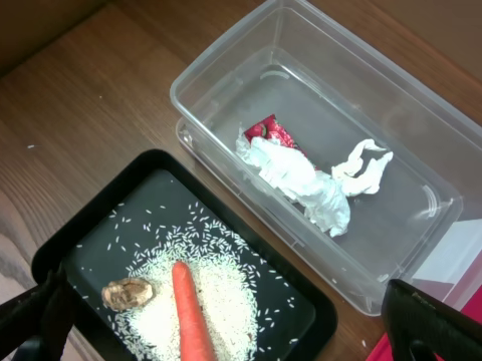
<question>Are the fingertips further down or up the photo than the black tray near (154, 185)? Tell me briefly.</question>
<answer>The fingertips are further down in the photo.</answer>
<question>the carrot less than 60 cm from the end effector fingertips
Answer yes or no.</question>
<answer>Yes</answer>
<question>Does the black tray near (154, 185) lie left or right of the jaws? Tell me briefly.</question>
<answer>Left.</answer>
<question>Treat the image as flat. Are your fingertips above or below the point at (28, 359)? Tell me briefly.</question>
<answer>The fingertips appear above the point at (28, 359) in the image.</answer>
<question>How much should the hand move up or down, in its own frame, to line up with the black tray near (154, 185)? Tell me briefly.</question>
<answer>You'd move 10.4 cm down.</answer>
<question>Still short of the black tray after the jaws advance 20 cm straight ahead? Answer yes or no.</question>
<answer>Yes</answer>
